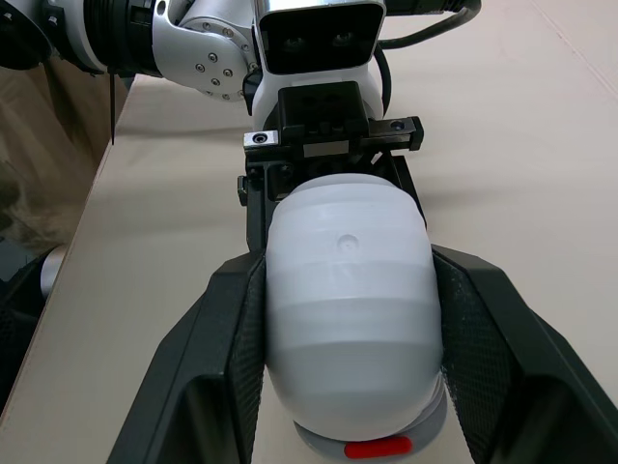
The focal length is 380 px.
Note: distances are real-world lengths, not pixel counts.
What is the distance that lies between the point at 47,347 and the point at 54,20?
0.188 meters

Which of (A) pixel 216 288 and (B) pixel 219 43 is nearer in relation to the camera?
(A) pixel 216 288

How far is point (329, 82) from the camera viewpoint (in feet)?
0.503

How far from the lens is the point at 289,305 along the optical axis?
7.9cm

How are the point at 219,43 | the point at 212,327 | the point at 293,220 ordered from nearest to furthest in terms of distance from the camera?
1. the point at 212,327
2. the point at 293,220
3. the point at 219,43

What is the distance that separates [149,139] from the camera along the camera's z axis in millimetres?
282

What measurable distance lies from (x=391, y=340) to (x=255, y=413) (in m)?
0.030

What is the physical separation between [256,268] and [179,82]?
20.6 cm

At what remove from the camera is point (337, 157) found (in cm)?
15.6

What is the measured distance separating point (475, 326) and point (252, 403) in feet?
0.145

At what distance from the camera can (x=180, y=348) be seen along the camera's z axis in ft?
0.206

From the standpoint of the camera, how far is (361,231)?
0.277ft

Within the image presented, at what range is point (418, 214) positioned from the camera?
0.097 m

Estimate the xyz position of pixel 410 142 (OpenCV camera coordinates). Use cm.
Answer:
(4.1, -3.7, 15.6)

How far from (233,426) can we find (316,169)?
0.113 meters

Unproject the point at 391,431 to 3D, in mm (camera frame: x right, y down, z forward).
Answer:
(17, 43, 81)

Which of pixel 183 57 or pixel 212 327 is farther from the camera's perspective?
pixel 183 57

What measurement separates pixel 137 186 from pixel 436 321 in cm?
22.9

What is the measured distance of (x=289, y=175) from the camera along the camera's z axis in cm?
15.7

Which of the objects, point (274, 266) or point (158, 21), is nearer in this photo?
point (274, 266)

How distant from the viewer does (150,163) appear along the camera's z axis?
0.265 m

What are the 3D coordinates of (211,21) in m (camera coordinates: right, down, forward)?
(-0.056, -0.119, 0.211)

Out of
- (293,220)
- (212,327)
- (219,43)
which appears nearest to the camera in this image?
(212,327)
